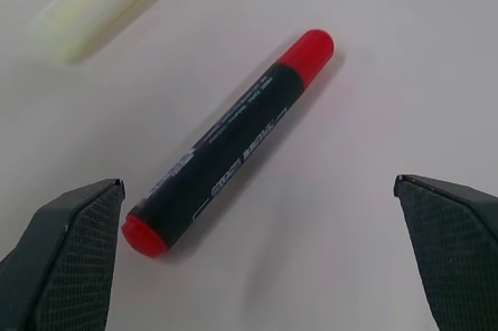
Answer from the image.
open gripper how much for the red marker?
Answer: ~1.8 cm
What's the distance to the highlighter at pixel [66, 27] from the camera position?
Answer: ~21.3 cm
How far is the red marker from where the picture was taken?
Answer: ~15.5 cm
